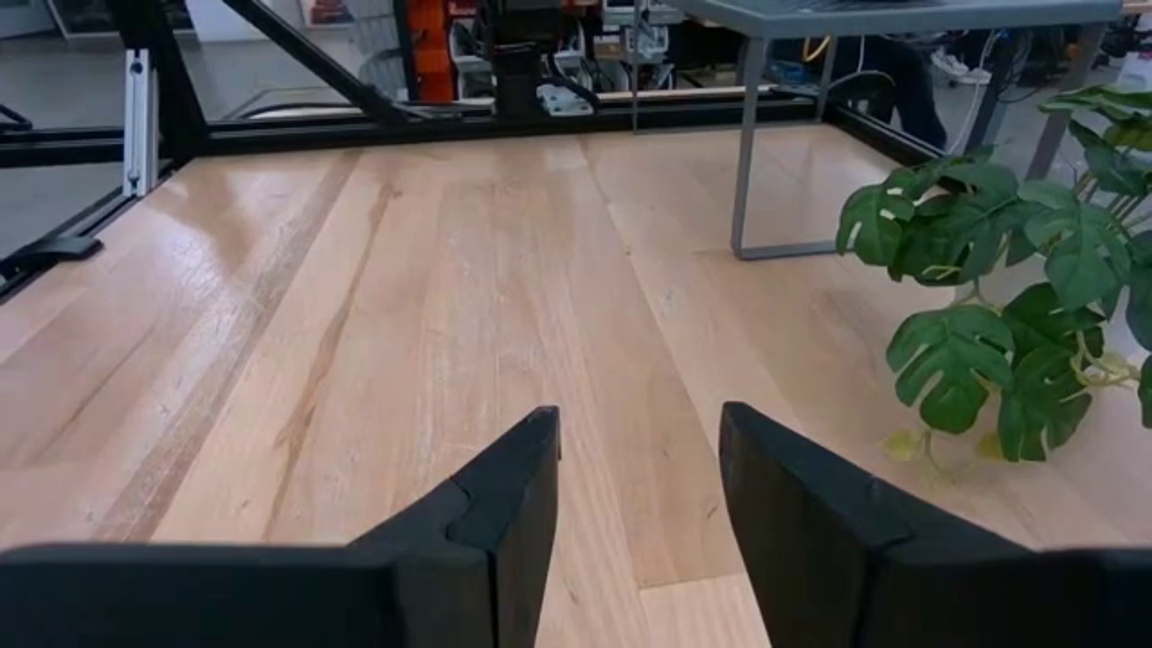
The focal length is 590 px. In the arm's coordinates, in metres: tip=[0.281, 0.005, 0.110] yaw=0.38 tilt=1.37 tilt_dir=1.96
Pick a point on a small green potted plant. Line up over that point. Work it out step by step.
Small green potted plant: at (978, 350)
Where the gripper would land: below the image
Gap right in the image ≈ 0.144 m
Gap up in the image ≈ 0.103 m
Image right, in the arm's axes = (cos(yaw), sin(yaw)) = (cos(0.38), sin(0.38)) = (0.929, 0.371)
Image up, in the arm's axes = (-sin(yaw), cos(yaw)) = (-0.371, 0.929)
Move = gap right · image right + gap up · image up = 0.144 · (0.929, 0.371) + 0.103 · (-0.371, 0.929) = (0.096, 0.149) m
Target = tip + move = (0.281, 0.005) + (0.096, 0.149) = (0.377, 0.154) m
Length of the move = √(0.096² + 0.149²) = 0.177 m
Already lined up (within 0.02 m)? 0.177 ≥ 0.02, so no
